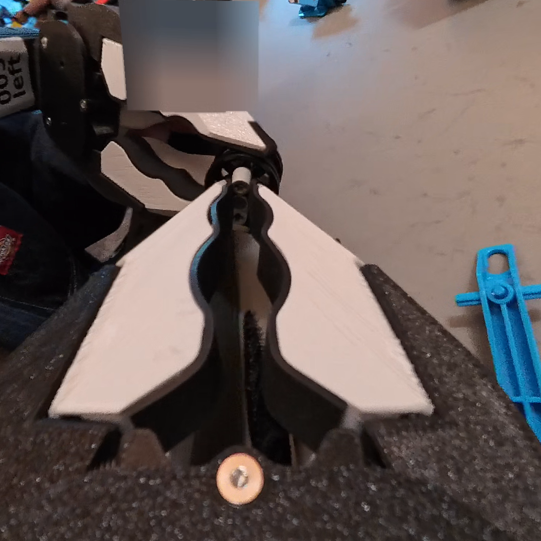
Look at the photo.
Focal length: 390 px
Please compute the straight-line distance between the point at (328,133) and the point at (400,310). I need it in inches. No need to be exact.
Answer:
7
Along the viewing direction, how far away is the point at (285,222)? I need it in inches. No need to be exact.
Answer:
4
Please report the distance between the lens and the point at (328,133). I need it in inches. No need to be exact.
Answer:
10
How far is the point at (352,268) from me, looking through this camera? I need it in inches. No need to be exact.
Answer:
4
